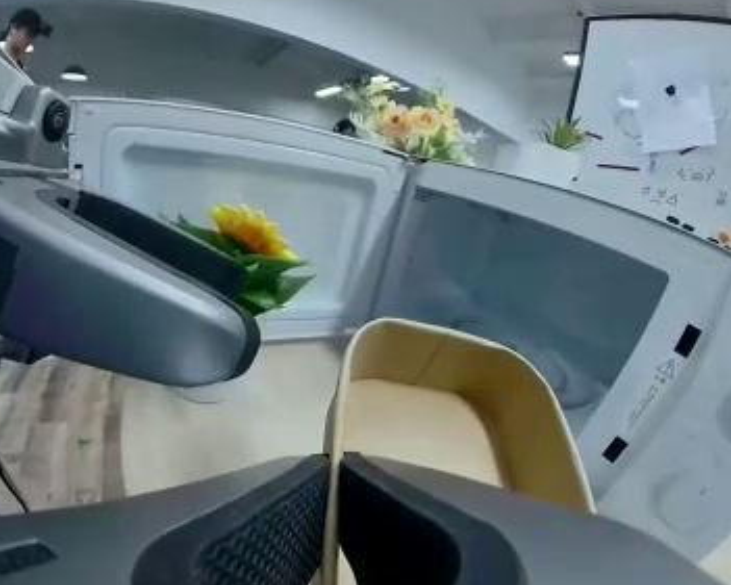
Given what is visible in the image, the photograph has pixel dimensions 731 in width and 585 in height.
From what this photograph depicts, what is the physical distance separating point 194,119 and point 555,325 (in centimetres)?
37.3

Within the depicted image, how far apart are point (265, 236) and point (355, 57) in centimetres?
347.6

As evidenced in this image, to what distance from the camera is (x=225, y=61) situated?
130.54 inches

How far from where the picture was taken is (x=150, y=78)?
2966mm

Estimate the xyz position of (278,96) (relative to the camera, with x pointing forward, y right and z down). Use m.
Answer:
(3.871, -1.165, -2.734)

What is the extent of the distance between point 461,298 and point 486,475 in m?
0.222

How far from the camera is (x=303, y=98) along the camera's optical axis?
4.047m

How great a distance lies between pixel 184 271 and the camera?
6.04 inches

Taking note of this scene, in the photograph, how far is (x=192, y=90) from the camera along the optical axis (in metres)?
3.298

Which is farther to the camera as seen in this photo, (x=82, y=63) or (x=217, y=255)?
(x=82, y=63)

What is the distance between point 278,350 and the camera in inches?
14.66

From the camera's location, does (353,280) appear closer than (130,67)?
Yes

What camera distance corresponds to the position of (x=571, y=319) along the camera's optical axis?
0.835ft

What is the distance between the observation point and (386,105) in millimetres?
448

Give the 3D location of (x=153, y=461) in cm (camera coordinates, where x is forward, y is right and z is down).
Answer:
(19.3, -16.2, 13.1)

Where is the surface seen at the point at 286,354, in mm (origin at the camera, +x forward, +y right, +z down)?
(370, -96, 76)

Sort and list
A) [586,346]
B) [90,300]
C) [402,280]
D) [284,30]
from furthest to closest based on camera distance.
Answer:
[284,30]
[402,280]
[586,346]
[90,300]

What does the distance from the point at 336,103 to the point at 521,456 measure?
5089 mm

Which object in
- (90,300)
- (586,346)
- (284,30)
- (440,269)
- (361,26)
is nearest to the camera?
(90,300)

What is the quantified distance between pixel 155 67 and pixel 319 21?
87.14 inches

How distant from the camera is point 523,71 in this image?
12.826ft

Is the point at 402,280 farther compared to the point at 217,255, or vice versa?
the point at 402,280

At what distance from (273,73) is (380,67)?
166.1 cm
